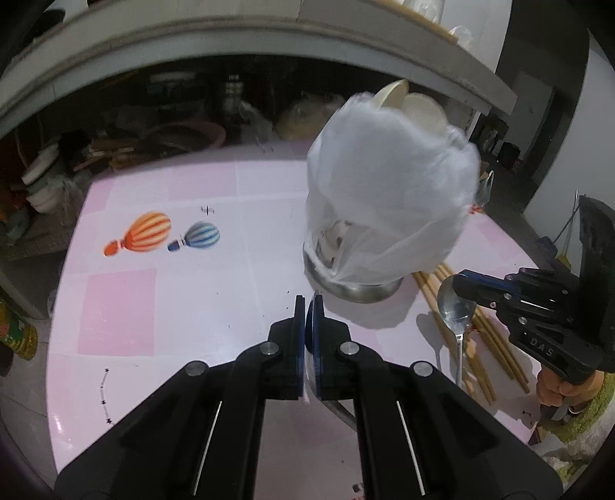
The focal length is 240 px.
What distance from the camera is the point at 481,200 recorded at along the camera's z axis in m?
1.171

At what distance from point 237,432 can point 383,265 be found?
12.8 cm

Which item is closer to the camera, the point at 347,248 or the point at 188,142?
the point at 347,248

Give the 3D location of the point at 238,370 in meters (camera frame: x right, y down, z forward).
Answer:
(-0.023, 0.041, 0.067)

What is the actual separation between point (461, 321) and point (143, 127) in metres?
0.762

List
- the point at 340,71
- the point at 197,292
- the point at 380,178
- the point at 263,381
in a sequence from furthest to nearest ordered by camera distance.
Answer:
the point at 340,71 → the point at 197,292 → the point at 380,178 → the point at 263,381

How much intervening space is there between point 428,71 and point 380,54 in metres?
0.113

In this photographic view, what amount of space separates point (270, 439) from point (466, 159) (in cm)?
24.0

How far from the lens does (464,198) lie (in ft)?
0.382

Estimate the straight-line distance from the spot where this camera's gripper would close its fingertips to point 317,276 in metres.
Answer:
0.109

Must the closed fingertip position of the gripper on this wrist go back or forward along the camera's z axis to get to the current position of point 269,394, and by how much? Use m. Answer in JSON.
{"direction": "back", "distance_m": 0.064}

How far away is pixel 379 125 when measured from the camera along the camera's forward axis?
11.2 cm

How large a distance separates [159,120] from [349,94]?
0.626m

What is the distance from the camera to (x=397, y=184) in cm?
11.5

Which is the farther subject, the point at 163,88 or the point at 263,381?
the point at 163,88

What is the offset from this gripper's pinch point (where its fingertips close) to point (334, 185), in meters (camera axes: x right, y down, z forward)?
(0.016, -0.071, 0.010)

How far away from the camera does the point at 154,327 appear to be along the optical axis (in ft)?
0.562

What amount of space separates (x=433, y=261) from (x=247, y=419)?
13.6 cm

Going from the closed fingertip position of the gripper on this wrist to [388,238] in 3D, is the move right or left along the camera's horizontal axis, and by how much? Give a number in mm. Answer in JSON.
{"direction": "right", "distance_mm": 47}

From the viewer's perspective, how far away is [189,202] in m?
0.280

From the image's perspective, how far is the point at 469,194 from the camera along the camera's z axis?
12.0 cm

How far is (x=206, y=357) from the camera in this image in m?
0.167

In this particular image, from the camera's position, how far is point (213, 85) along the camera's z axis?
0.567 meters

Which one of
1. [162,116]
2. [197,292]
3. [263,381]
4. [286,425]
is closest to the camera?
[263,381]

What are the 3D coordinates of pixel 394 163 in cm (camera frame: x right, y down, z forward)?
(4.4, -4.2, 11.3)

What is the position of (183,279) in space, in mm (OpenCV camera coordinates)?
(-126, 35, 211)
